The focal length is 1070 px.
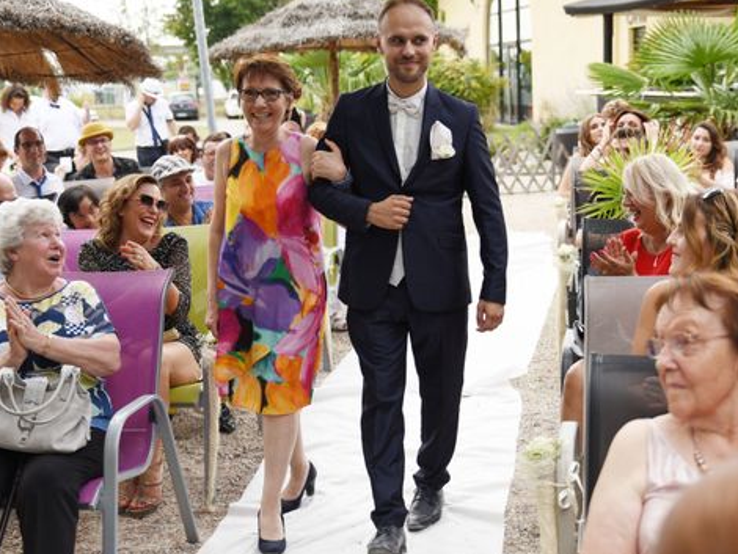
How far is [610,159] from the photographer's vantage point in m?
6.34

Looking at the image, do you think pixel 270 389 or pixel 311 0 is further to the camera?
pixel 311 0

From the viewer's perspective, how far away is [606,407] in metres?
2.75

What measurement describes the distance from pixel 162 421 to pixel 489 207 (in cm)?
150

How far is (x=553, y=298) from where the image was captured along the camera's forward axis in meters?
9.38

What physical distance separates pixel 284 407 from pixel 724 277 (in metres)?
2.27

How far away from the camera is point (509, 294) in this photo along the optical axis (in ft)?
31.5

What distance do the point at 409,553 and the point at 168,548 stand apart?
103 cm

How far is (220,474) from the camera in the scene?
544cm

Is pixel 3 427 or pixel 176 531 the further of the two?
pixel 176 531

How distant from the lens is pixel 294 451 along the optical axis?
473 cm

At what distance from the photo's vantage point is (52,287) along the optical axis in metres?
3.92

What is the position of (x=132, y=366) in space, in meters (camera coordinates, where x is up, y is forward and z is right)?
(-0.34, 4.18, -0.91)

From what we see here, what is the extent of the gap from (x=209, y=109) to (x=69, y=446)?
5.50 m

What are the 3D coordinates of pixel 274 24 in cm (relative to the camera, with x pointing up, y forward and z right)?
(365, 1552, -137)

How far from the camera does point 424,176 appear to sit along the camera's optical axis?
163 inches

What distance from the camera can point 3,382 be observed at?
362 centimetres

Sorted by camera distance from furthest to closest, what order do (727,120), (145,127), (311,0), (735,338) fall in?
(311,0)
(145,127)
(727,120)
(735,338)

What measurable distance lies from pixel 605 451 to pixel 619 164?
3.61m

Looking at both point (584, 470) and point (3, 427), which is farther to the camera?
point (3, 427)

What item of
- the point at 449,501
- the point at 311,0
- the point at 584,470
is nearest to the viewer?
the point at 584,470

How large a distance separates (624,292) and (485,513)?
55.3 inches

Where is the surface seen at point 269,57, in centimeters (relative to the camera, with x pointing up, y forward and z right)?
(88, 431, -40)
